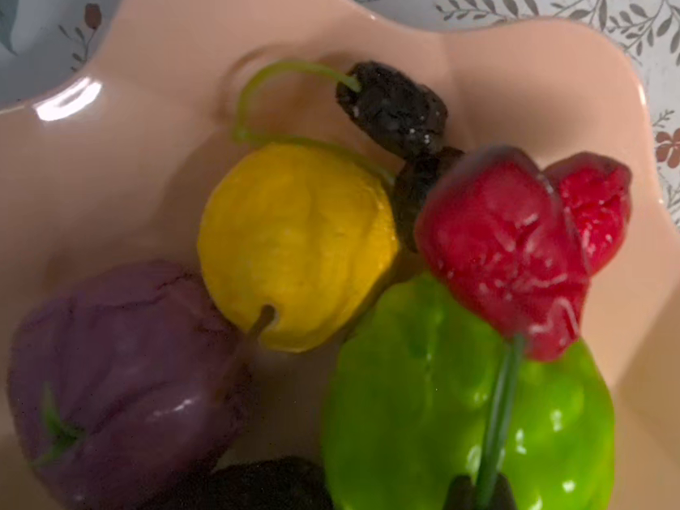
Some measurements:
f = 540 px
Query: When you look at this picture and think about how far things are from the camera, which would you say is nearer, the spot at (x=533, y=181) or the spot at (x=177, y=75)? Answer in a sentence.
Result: The nearer one is the spot at (x=533, y=181).
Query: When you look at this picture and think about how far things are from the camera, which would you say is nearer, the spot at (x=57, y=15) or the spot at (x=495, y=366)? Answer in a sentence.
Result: The nearer one is the spot at (x=495, y=366).
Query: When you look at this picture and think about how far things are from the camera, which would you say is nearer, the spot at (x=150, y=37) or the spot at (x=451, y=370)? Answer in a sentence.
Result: The nearer one is the spot at (x=451, y=370).
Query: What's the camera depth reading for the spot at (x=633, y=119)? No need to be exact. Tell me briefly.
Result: 12 cm, roughly.
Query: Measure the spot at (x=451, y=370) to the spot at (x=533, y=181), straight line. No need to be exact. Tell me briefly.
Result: Roughly 5 cm in a straight line.
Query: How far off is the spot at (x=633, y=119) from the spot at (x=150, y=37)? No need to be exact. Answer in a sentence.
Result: That's roughly 12 cm.
